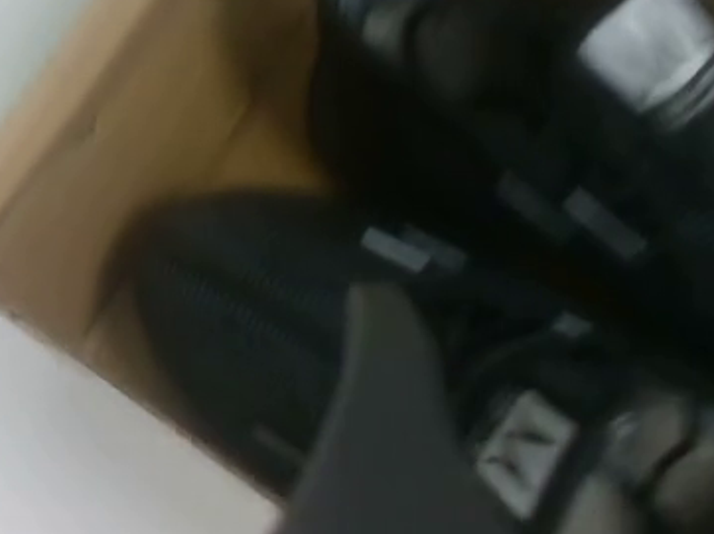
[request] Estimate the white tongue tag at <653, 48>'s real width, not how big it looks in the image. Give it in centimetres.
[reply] 3.6 centimetres.
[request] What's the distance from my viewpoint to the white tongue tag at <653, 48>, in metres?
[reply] 0.332 metres.
